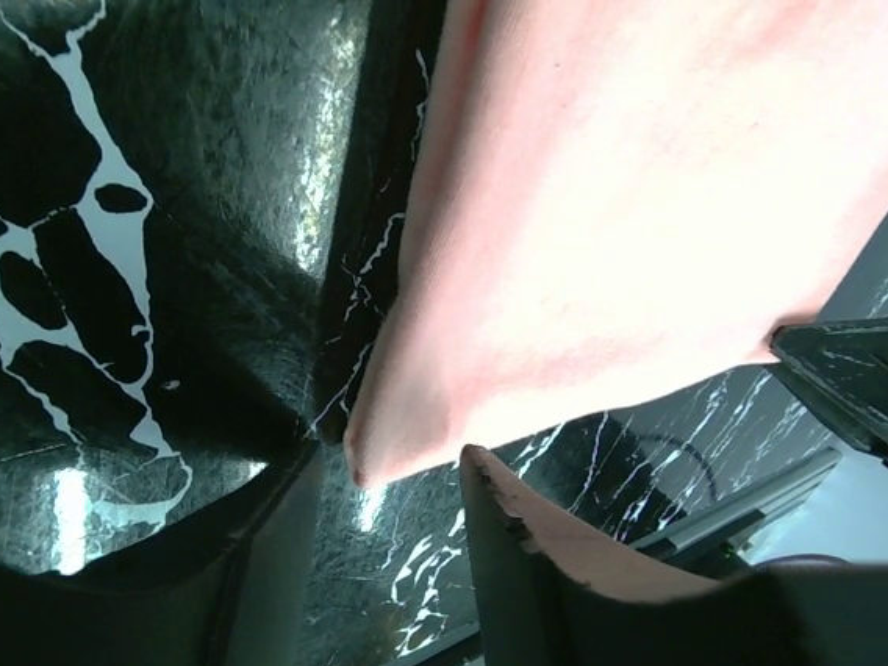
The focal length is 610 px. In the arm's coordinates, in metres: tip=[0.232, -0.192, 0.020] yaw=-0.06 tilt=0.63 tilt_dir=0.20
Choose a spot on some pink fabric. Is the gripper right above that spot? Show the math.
Pink fabric: pixel (652, 179)
Going straight down, the gripper lands at: (372, 445)
Error right in the picture: about 0.088 m
Error up in the picture: about 0.049 m
Picture right, in the arm's axes = (cos(yaw), sin(yaw)) = (cos(-0.06), sin(-0.06)) = (0.998, -0.060)
Picture up, in the arm's axes = (-sin(yaw), cos(yaw)) = (0.060, 0.998)
Move = error right * picture right + error up * picture up = 0.088 * (0.998, -0.060) + 0.049 * (0.060, 0.998) = (0.091, 0.044) m
Goal = tip + move = (0.232, -0.192) + (0.091, 0.044) = (0.323, -0.148) m
Distance to move = sqrt(0.091^2 + 0.044^2) = 0.101 m
Lined up (within 0.02 m)? 0.101 >= 0.02, so no
